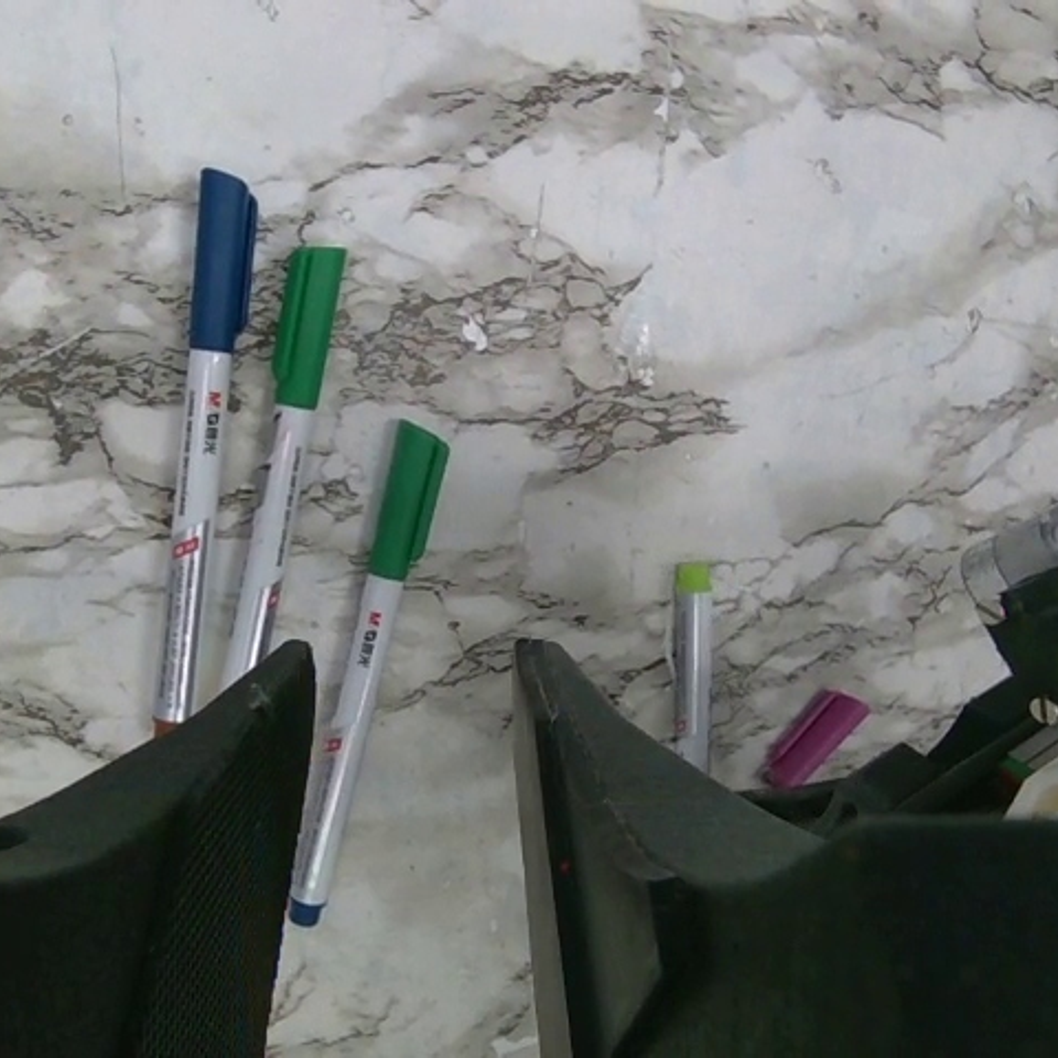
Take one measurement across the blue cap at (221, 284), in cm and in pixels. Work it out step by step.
True size ≈ 4.1 cm
Edges: (217, 351), (230, 175)
Apparent size = √((230 - 217)² + (351 - 175)²) = 176 px
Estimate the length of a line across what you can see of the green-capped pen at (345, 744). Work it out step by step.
True size ≈ 13.9 cm
Edges: (299, 924), (426, 431)
Apparent size = √((426 - 299)² + (924 - 431)²) = 509 px
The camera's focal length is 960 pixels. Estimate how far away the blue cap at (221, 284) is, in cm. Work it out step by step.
Depth = focal length × true size / apparent size = 960 × 4.1 / 176 = 22.4 cm
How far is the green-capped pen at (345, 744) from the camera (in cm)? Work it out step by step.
Depth = focal length × true size / apparent size = 960 × 13.9 / 509 = 26.2 cm
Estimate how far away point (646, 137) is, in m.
0.271
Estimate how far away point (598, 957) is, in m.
0.073
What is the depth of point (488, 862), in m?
0.291
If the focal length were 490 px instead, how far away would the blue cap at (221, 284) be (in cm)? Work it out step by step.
Depth = focal length × true size / apparent size = 490 × 4.1 / 176 = 11.4 cm
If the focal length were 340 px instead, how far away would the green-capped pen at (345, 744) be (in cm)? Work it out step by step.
Depth = focal length × true size / apparent size = 340 × 13.9 / 509 = 9.3 cm
